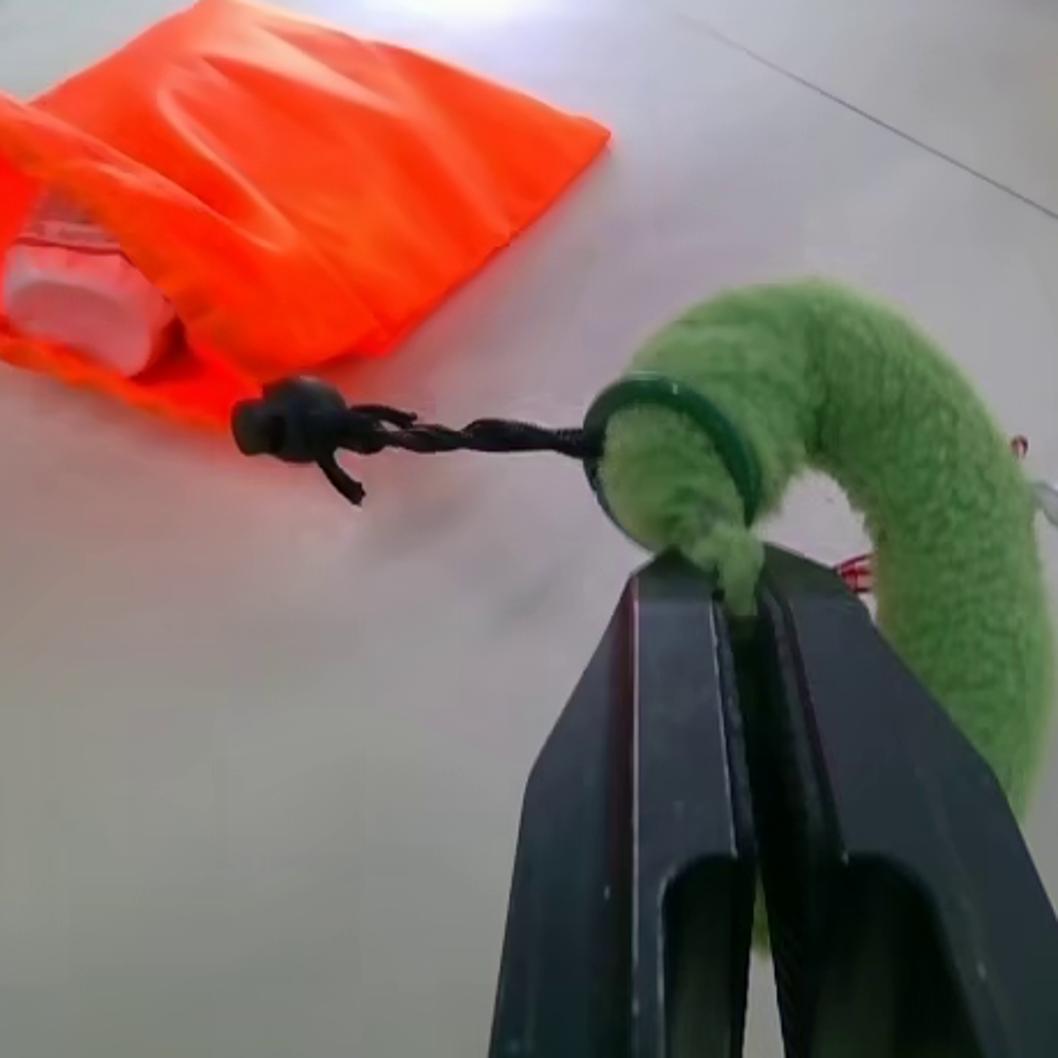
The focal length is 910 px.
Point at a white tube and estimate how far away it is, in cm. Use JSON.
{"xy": [79, 298], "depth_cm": 20.7}
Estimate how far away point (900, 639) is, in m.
0.103
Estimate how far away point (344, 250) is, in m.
0.232
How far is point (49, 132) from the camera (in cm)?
21.6
